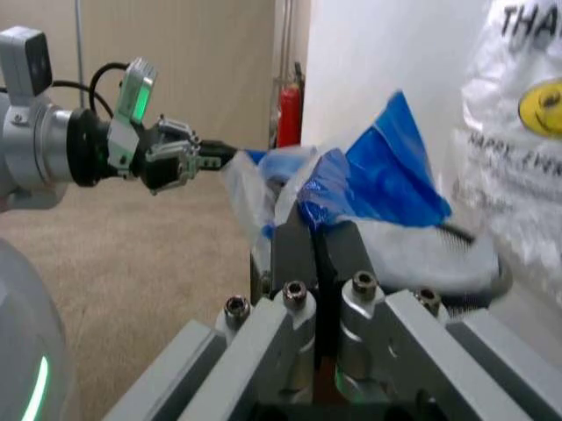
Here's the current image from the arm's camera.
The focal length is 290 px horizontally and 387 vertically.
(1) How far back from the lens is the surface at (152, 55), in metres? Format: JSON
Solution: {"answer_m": 1.957}
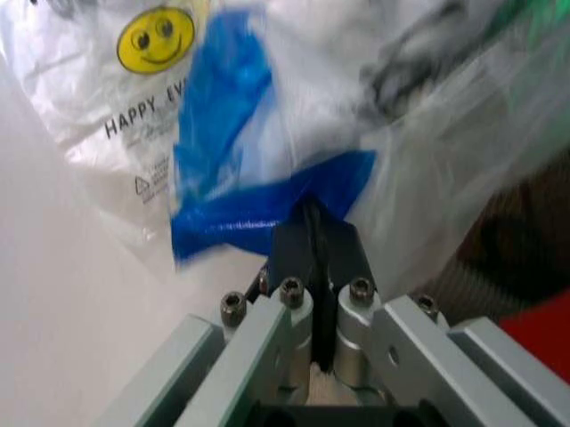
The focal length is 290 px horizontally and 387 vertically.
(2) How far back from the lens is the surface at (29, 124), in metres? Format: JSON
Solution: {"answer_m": 0.342}
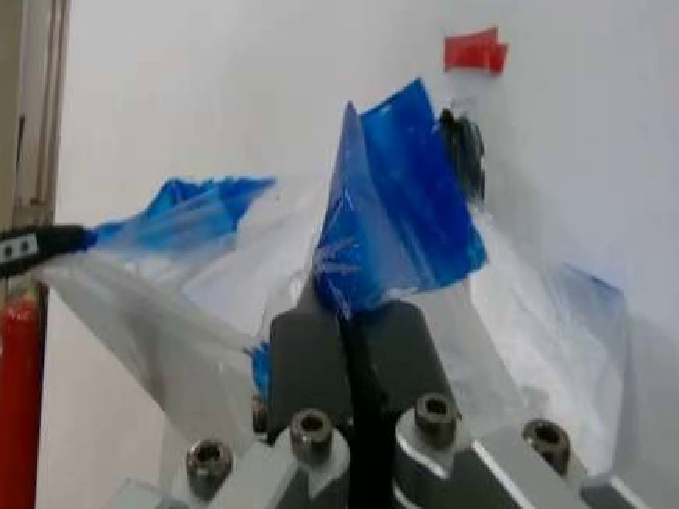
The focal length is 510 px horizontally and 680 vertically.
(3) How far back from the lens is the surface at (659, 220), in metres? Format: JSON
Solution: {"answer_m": 0.408}
